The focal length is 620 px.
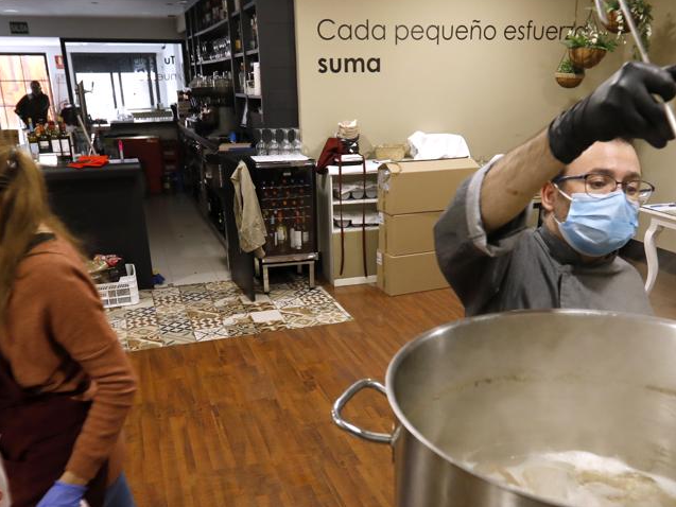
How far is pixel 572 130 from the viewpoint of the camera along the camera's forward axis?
2.45ft

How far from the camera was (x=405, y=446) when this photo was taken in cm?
56

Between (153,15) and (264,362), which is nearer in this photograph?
(264,362)

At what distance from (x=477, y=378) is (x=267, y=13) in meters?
4.66

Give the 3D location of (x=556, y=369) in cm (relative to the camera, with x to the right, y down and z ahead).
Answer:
(31, 16, 84)

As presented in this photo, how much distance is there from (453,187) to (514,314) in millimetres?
3984

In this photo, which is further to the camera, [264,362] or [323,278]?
[323,278]

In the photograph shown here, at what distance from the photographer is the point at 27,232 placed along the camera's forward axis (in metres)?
1.33

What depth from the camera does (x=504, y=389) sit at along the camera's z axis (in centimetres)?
85

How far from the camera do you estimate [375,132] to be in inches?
208

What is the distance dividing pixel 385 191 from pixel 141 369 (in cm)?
207

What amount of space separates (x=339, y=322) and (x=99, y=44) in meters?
10.2

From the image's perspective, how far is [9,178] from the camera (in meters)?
1.37

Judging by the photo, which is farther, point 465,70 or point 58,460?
point 465,70

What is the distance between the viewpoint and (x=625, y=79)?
27.2 inches

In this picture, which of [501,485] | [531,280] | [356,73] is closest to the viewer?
[501,485]

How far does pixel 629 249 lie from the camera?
5.65 metres

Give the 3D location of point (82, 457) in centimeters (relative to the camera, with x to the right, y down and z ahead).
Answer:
(-52, 42, 133)

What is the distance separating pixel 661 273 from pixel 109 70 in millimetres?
10843

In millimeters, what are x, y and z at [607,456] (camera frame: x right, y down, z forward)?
(397, 299, 866)

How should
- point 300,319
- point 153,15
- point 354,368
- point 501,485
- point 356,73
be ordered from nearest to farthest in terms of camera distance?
1. point 501,485
2. point 354,368
3. point 300,319
4. point 356,73
5. point 153,15

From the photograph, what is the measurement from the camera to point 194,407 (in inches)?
126

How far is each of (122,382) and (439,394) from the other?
0.81 meters
